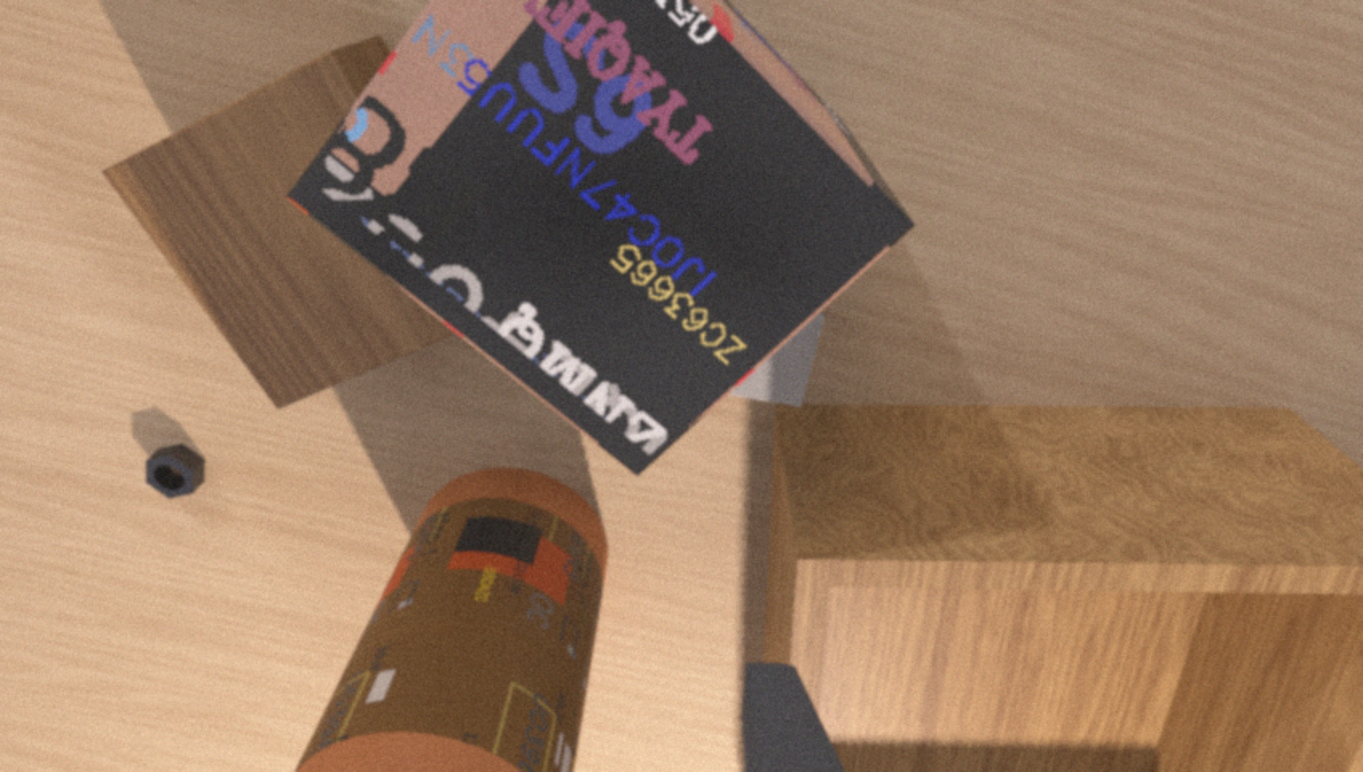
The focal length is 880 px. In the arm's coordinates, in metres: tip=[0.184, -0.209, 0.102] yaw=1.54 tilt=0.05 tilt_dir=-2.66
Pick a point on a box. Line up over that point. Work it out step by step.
Box: at (605, 201)
Spot straight below the gripper: (551, 262)
Gap right in the image ≈ 0.022 m
Gap up in the image ≈ 0.038 m
Image right, in the arm's axes = (cos(yaw), sin(yaw)) = (cos(1.54), sin(1.54)) = (0.031, 1.000)
Image up, in the arm's axes = (-sin(yaw), cos(yaw)) = (-1.000, 0.031)
Move = gap right × image right + gap up × image up = 0.022 × (0.031, 1.000) + 0.038 × (-1.000, 0.031) = (-0.037, 0.023) m
Target = tip + move = (0.184, -0.209) + (-0.037, 0.023) = (0.147, -0.186) m
Length of the move = √((-0.037)² + 0.023²) = 0.044 m
Lined up before the move (within 0.02 m)? 0.044 ≥ 0.02, so no
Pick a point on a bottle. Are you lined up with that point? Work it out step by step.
Bottle: at (476, 637)
Spot straight below the gripper: (551, 262)
Gap right in the image ≈ -0.008 m
Gap up in the image ≈ -0.060 m
Image right, in the arm's axes = (cos(yaw), sin(yaw)) = (cos(1.54), sin(1.54)) = (0.031, 1.000)
Image up, in the arm's axes = (-sin(yaw), cos(yaw)) = (-1.000, 0.031)
Move = gap right × image right + gap up × image up = -0.008 × (0.031, 1.000) + (-0.060) × (-1.000, 0.031) = (0.060, -0.010) m
Target = tip + move = (0.184, -0.209) + (0.060, -0.010) = (0.244, -0.219) m
Length of the move = √(0.060² + (-0.010)²) = 0.061 m
Lined up (within 0.02 m)? 0.061 ≥ 0.02, so no
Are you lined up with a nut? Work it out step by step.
Nut: at (167, 478)
Spot straight below the gripper: (551, 262)
Gap right in the image ≈ -0.110 m
Gap up in the image ≈ -0.065 m
Image right, in the arm's axes = (cos(yaw), sin(yaw)) = (cos(1.54), sin(1.54)) = (0.031, 1.000)
Image up, in the arm's axes = (-sin(yaw), cos(yaw)) = (-1.000, 0.031)
Move = gap right × image right + gap up × image up = -0.110 × (0.031, 1.000) + (-0.065) × (-1.000, 0.031) = (0.062, -0.112) m
Target = tip + move = (0.184, -0.209) + (0.062, -0.112) = (0.246, -0.321) m
Length of the move = √(0.062² + (-0.112)²) = 0.128 m
Lined up (within 0.02 m)? 0.128 ≥ 0.02, so no
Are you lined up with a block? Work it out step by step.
Block: at (266, 243)
Spot straight below the gripper: (551, 262)
Gap right in the image ≈ -0.055 m
Gap up in the image ≈ 0.012 m
Image right, in the arm's axes = (cos(yaw), sin(yaw)) = (cos(1.54), sin(1.54)) = (0.031, 1.000)
Image up, in the arm's axes = (-sin(yaw), cos(yaw)) = (-1.000, 0.031)
Move = gap right × image right + gap up × image up = -0.055 × (0.031, 1.000) + 0.012 × (-1.000, 0.031) = (-0.014, -0.055) m
Target = tip + move = (0.184, -0.209) + (-0.014, -0.055) = (0.170, -0.264) m
Length of the move = √((-0.014)² + (-0.055)²) = 0.057 m
Lined up (within 0.02 m)? 0.057 ≥ 0.02, so no
